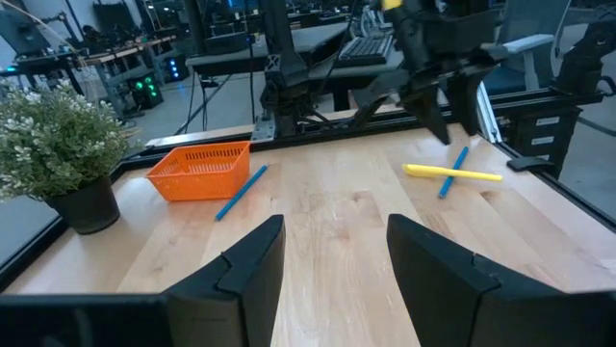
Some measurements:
The separation between the fingertips and the yellow stick at pixel (452, 172) measures 0.405 m.
